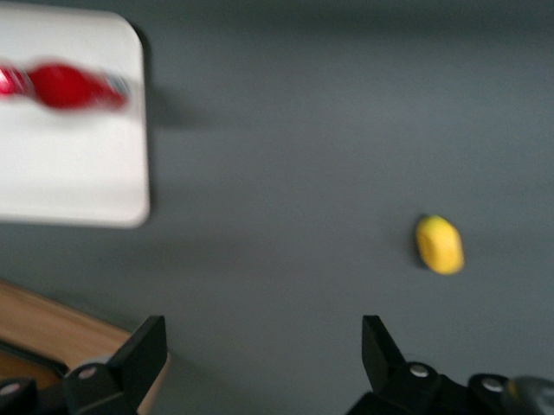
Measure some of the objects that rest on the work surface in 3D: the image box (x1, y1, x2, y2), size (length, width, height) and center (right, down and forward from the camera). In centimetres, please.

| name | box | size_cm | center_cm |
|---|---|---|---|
| yellow oval object | [416, 215, 464, 275] | [7.8, 4.9, 5.0] | [22.7, 5.0, 46.9] |

